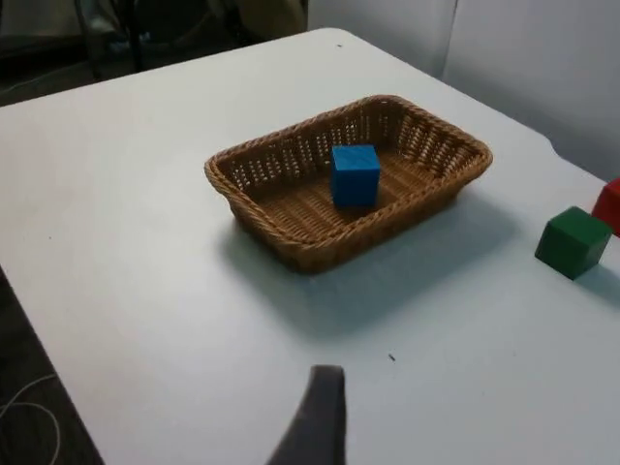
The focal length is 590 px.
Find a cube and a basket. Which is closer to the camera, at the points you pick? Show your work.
Cube: at (356, 173), depth ≈ 65.2 cm
Basket: at (292, 243), depth ≈ 54.6 cm
Depths: 54.6 < 65.2
Answer: basket
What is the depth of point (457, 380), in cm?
52.0
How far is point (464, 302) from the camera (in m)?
0.592
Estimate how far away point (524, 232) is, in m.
0.683
